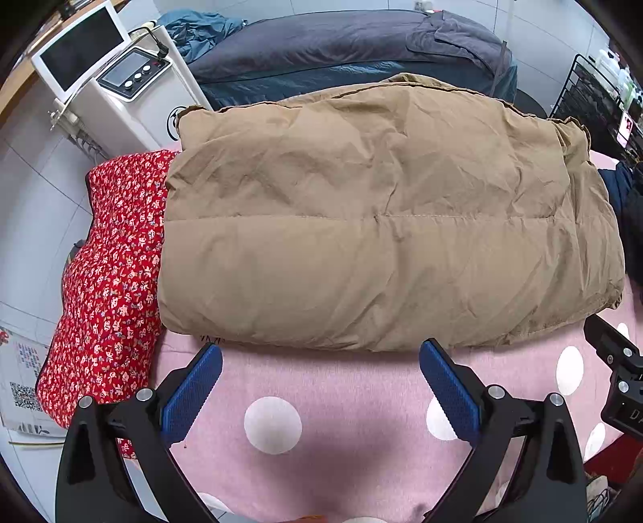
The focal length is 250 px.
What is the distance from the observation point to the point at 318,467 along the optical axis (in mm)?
209

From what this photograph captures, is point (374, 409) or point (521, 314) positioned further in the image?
point (374, 409)

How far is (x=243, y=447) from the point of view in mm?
228

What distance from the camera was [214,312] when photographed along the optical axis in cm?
19.0

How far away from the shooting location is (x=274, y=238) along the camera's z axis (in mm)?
183

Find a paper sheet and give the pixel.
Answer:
[22, 396]

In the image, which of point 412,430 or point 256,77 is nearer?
point 412,430

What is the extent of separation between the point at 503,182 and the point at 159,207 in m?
0.414

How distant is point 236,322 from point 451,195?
20.1 centimetres

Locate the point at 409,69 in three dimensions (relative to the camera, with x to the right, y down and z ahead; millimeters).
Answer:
(307, -696, 608)

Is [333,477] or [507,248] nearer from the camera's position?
[507,248]

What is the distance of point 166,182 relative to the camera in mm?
197

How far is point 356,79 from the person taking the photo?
0.729 m

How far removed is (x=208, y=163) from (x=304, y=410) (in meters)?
0.265

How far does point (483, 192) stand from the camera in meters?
0.169

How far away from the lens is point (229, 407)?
9.83 inches

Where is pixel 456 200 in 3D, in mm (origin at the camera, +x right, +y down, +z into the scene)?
(109, -56, 172)

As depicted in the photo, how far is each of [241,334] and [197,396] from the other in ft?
0.381
